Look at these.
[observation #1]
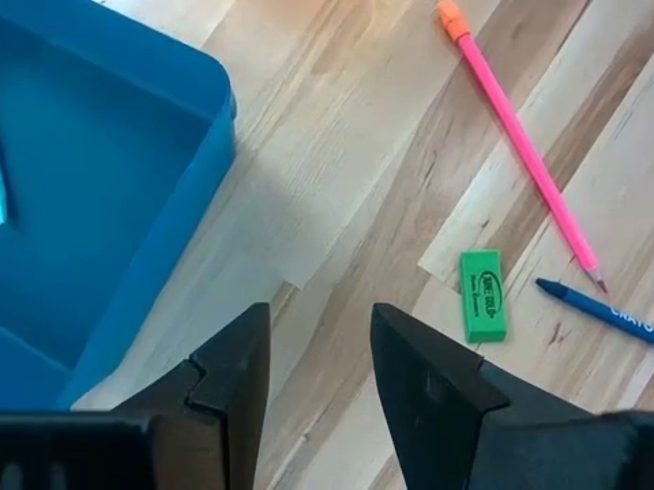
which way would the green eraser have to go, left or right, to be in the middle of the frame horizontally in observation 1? left
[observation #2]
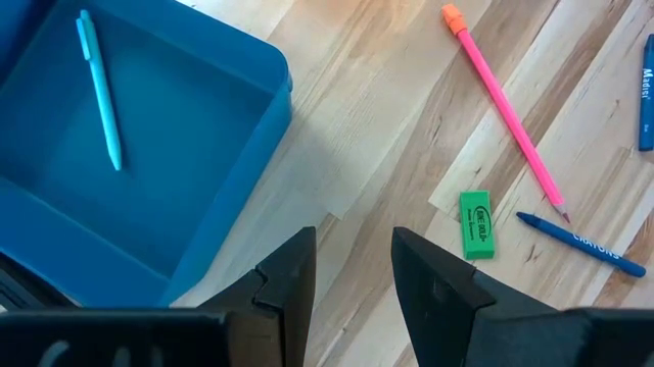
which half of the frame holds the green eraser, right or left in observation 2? right
